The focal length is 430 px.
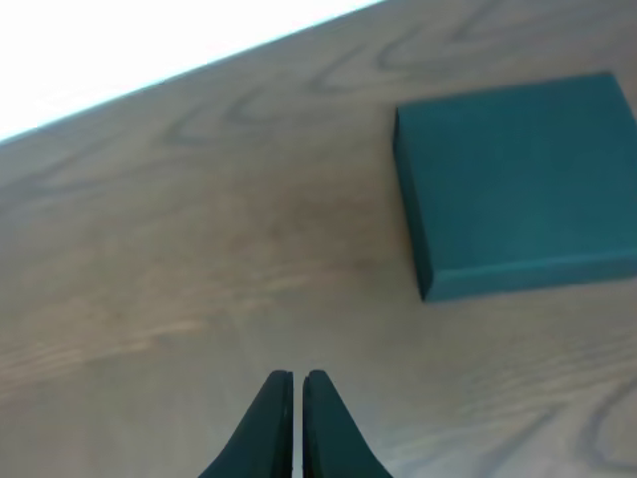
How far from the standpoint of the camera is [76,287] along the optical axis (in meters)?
0.472

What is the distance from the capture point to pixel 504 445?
377mm

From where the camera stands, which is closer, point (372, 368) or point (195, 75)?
point (372, 368)

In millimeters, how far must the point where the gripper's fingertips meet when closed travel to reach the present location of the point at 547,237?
332

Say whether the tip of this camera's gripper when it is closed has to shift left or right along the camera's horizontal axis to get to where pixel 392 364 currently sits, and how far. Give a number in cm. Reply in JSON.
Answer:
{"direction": "right", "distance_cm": 7.5}

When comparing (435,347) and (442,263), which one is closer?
(442,263)

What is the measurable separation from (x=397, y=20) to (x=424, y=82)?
0.374ft

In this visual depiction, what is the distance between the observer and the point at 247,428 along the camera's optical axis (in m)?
0.066

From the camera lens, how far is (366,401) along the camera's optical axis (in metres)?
0.401

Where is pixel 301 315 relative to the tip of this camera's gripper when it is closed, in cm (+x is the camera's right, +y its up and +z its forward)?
(-1.1, -4.3, 34.2)

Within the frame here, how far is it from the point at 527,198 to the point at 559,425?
0.198 m

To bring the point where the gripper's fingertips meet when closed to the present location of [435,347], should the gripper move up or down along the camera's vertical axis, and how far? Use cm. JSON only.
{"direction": "down", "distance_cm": 6.9}

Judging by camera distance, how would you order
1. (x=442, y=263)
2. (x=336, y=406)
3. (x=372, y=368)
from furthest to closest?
(x=372, y=368), (x=442, y=263), (x=336, y=406)

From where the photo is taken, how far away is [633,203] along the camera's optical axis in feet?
1.204

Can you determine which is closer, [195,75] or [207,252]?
[207,252]

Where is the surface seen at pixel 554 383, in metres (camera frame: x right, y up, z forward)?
(0.209, -0.129, 0.394)

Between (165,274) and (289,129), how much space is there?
0.749 ft

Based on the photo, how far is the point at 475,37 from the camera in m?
0.560

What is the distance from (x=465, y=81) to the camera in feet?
1.752

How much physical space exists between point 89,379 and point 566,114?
1.741ft

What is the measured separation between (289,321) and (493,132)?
0.265 metres

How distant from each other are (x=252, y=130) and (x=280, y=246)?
163mm

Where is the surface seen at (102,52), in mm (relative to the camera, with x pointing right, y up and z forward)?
(-280, 242, 541)

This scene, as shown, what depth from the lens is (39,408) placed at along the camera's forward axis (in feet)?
1.387

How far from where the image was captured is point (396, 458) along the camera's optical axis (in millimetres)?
380

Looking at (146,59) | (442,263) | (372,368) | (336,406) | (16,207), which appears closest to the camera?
(336,406)

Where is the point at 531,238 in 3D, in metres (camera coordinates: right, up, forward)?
(0.174, 0.001, 0.363)
